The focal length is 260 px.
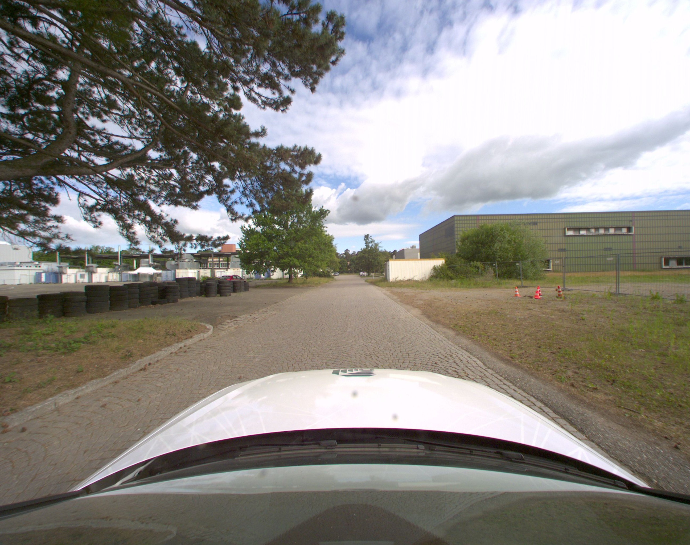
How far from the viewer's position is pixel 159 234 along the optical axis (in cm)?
969

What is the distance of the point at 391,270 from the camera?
93.8 ft

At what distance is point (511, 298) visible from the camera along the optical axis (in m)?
12.1

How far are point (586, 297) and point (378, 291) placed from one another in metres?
11.7

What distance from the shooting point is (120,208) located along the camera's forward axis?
1026 centimetres

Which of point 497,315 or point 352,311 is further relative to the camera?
point 352,311

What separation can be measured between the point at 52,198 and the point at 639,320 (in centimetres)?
1991

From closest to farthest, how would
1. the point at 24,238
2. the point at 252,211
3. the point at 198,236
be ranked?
the point at 24,238
the point at 252,211
the point at 198,236

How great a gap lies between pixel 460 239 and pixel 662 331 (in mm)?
30925

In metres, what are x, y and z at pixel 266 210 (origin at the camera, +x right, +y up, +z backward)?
(-3.16, 2.28, -9.79)

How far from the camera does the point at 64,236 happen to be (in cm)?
761

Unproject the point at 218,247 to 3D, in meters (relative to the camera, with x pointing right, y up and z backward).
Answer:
(-5.71, 1.00, -11.18)

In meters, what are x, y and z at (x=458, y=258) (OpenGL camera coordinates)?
(11.79, 1.33, -28.06)

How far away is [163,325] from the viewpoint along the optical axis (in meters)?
6.55

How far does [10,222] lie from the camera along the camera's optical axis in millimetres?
6390

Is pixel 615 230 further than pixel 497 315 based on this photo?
Yes

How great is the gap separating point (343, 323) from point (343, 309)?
2813 millimetres

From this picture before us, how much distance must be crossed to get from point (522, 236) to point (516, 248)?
1.48 m

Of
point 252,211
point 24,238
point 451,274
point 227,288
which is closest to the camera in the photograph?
point 24,238

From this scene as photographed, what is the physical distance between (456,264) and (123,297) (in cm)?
2717

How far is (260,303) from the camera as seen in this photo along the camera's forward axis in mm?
13370

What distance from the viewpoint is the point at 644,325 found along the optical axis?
649 cm

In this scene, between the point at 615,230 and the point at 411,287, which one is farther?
the point at 615,230
